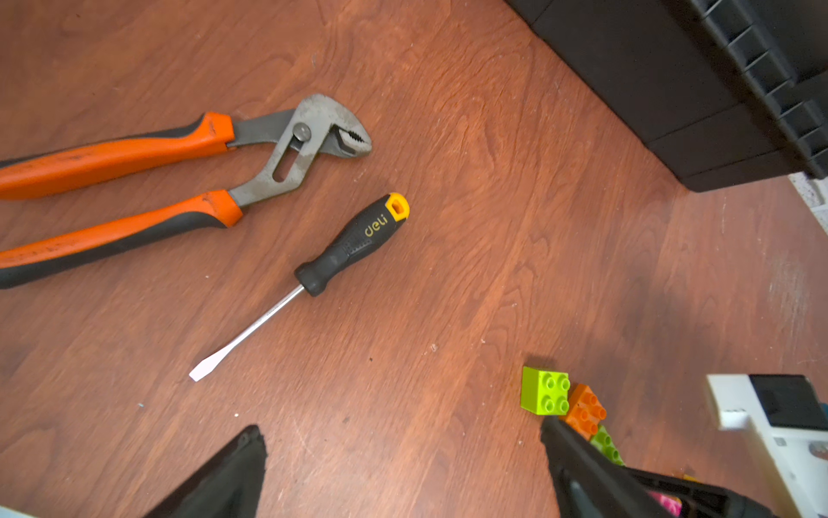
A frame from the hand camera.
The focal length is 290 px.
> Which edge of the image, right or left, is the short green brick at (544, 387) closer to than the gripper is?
right
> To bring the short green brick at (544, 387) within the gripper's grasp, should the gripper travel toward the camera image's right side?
yes
